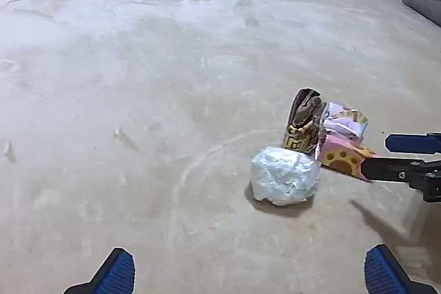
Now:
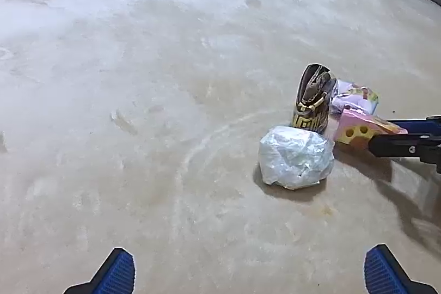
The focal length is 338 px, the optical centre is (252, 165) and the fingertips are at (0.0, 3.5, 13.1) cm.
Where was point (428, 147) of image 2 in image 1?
[417, 174]
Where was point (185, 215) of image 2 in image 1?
[181, 227]
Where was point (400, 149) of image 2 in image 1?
[390, 174]
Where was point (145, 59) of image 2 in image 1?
[146, 77]
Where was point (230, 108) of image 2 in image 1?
[224, 128]
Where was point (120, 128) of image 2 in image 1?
[122, 144]
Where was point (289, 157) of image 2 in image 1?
[278, 176]
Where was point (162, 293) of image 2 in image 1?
out of view
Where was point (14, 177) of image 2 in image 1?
[22, 186]
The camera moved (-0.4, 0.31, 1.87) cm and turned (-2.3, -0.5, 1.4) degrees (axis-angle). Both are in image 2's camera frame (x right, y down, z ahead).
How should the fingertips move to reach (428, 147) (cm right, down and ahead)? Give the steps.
Same point in image 1: (417, 174)
Lens distortion: too large to triangulate
Estimated depth ≈ 21.8 cm
Right of the camera ≈ 12.6 cm
Down from the camera ≈ -1.2 cm
Offset = (right, down, depth) − fingertips = (12.6, -1.2, 21.8) − (0.0, 3.5, 13.1) = (12.6, -4.7, 8.7) cm
Between the fingers? no
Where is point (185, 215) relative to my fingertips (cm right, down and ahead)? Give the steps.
Same point in image 1: (181, 227)
Lens distortion: small
Without the rotation = (181, 227) rotated by (2.3, 0.5, -1.4) degrees = (186, 215)
Disparity in x = 186 − 185 = 1 px, too small to triangulate
Estimated depth ≈ 20.8 cm
Right of the camera = (x − centre x) × depth ÷ focal length = (185 − 252) × 20.8 ÷ 338 = -4.1 cm
Down from the camera = (y − centre y) × depth ÷ focal length = (215 − 165) × 20.8 ÷ 338 = 3.1 cm
Offset = (right, down, depth) − fingertips = (-4.1, 3.1, 20.8) − (0.0, 3.5, 13.1) = (-4.1, -0.4, 7.7) cm
Between the fingers? no
